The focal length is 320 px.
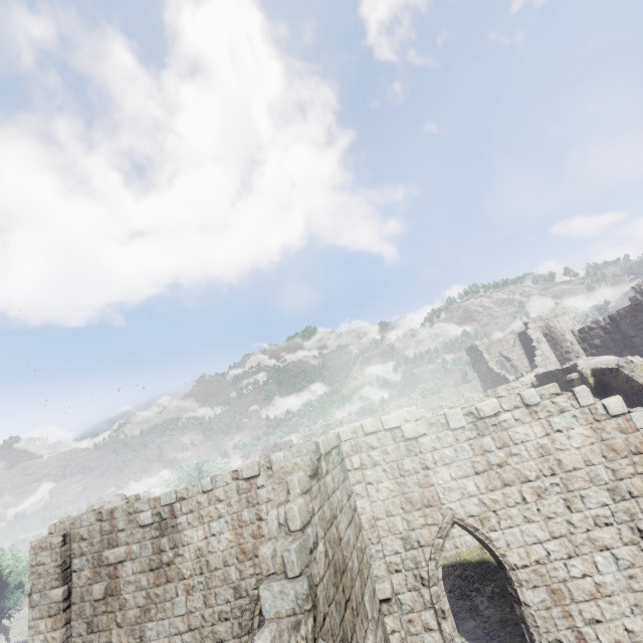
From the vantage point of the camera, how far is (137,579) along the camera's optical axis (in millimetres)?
9805

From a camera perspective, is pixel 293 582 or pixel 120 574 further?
pixel 120 574

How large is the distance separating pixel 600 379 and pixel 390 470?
886 cm

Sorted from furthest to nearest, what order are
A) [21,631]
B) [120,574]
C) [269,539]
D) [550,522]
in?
[21,631] > [120,574] > [550,522] > [269,539]

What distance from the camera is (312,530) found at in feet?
18.1

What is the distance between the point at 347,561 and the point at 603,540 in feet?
19.6

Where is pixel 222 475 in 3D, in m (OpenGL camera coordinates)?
(-3.10, -4.83, -10.08)

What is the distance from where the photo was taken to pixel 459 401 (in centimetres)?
1750

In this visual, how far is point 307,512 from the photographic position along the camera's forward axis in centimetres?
550

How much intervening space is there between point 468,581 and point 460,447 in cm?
879

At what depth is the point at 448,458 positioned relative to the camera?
855 centimetres

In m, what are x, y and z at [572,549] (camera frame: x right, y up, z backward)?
(5.81, -5.27, -7.45)

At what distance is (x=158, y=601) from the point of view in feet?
31.1

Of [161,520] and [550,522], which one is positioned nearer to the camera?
[550,522]

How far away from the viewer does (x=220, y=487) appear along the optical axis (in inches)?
393

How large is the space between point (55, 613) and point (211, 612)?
505 centimetres

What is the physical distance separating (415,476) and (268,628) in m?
5.38

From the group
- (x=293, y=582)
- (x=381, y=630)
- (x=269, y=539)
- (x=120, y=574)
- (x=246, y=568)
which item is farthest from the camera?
(x=120, y=574)

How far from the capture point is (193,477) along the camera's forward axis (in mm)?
67562

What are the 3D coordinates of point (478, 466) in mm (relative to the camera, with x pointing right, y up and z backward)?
(4069, -3757, -8320)

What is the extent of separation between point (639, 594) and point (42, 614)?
16.0 meters

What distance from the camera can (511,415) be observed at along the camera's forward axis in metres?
8.47

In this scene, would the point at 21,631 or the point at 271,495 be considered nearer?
the point at 271,495
